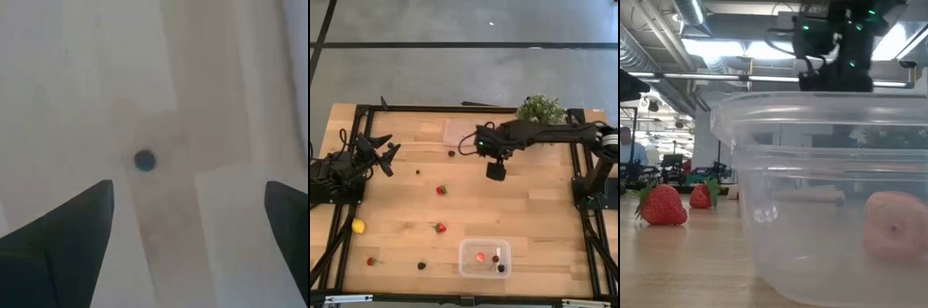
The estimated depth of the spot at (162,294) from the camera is 22.1 cm.
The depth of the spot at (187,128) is 20.0 cm.
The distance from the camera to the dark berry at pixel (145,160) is 20.1 cm.
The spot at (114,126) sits 19.5 cm from the camera.
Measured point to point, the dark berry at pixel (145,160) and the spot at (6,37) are 12.2 cm apart.
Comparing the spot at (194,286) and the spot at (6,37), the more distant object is the spot at (194,286).
